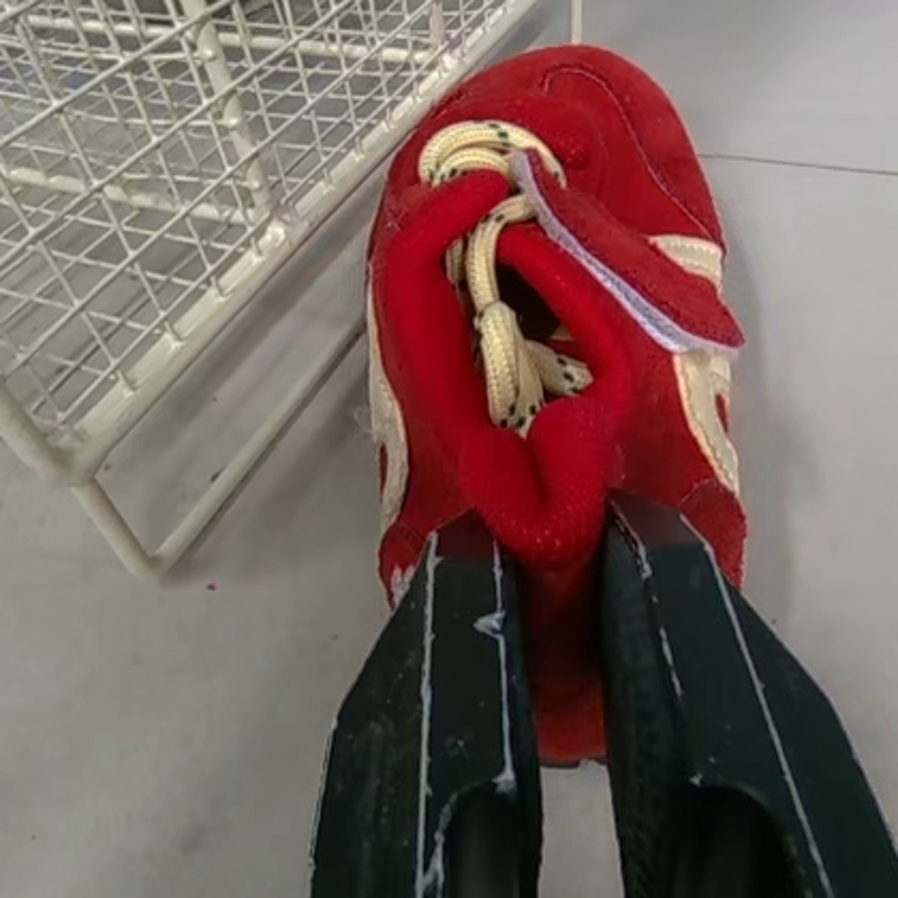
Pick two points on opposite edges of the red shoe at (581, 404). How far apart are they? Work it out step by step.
Real size: about 5.1 cm
Opposite edges: (373, 409), (726, 401)
Size in the image = sqrt((726 - 373)^2 + (409 - 401)^2) = 353 px
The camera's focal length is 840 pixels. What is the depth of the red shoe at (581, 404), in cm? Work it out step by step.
Distance = focal length * real size / size in the image = 840 * 5.1 / 353 = 12.1 cm
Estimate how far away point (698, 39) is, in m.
0.266
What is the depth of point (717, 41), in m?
0.264
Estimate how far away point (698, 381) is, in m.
0.116
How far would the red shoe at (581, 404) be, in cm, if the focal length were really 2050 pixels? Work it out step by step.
Distance = focal length * real size / size in the image = 2050 * 5.1 / 353 = 29.6 cm
